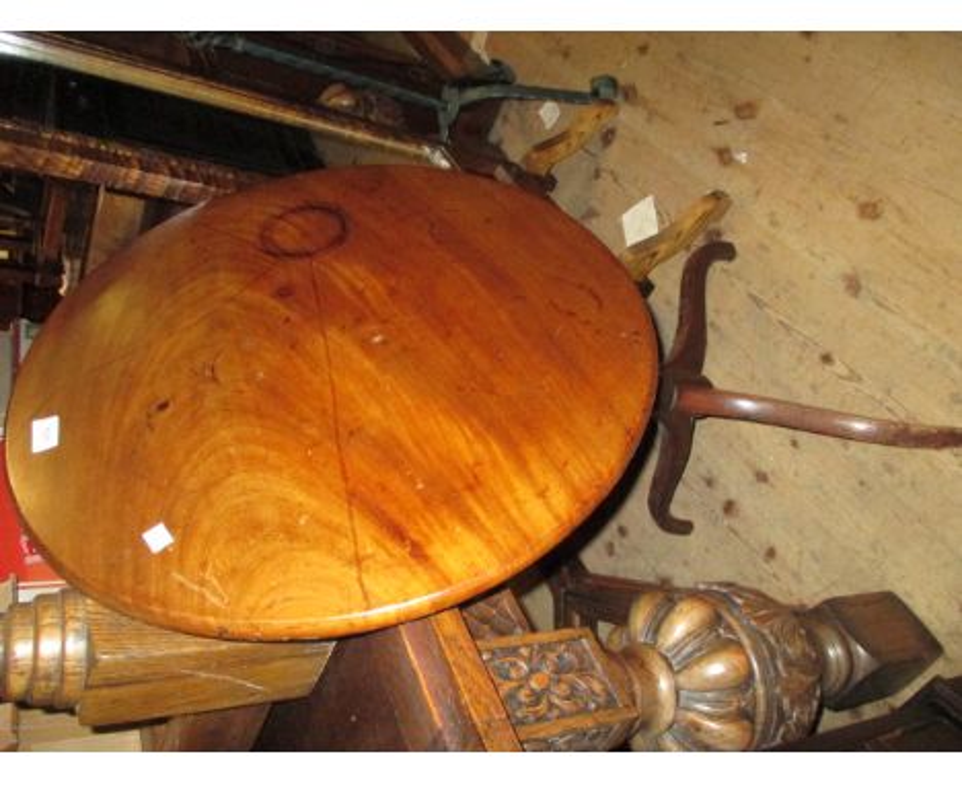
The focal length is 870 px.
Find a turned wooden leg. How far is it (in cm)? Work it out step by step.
Pixel: (736, 658)
Edge pixels: (498, 642), (930, 662)
Apparent span = √((930 - 498)² + (662 - 642)²) = 432 px
True span ≈ 46.0 cm
Depth = focal length × true span / apparent span = 870 × 46.0 / 432 = 92.6 cm
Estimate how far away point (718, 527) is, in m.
1.355
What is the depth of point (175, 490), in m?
0.740
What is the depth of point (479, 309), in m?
0.869
